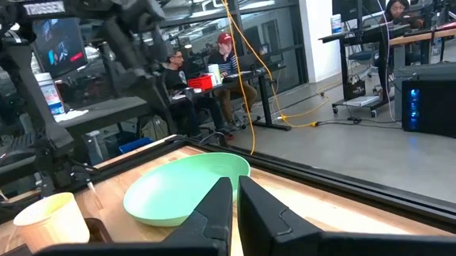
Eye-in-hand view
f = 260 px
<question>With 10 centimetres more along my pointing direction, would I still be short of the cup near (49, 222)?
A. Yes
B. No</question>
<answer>A</answer>
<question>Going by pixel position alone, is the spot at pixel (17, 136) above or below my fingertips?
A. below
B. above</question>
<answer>B</answer>
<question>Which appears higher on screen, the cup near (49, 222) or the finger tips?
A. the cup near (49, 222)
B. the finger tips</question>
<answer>B</answer>
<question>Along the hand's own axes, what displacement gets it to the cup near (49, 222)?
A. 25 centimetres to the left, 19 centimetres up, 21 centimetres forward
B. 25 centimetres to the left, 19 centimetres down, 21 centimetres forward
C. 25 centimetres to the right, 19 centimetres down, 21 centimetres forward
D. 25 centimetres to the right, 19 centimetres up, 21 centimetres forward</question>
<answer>B</answer>
